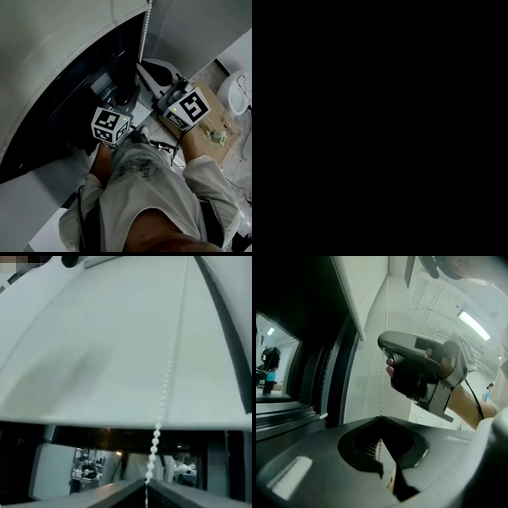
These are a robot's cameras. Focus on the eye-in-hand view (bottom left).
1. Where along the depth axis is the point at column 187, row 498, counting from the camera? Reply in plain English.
Looking through the camera, the point at column 187, row 498 is about 62 mm away.
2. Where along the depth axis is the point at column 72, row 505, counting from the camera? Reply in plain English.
Looking through the camera, the point at column 72, row 505 is about 58 mm away.
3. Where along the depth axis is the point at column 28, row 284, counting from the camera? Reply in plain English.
Looking through the camera, the point at column 28, row 284 is about 616 mm away.
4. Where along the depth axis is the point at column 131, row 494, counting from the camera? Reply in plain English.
Looking through the camera, the point at column 131, row 494 is about 78 mm away.
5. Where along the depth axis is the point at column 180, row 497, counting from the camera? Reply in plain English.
Looking through the camera, the point at column 180, row 497 is about 65 mm away.
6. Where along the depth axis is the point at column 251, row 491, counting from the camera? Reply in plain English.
Looking through the camera, the point at column 251, row 491 is about 118 mm away.
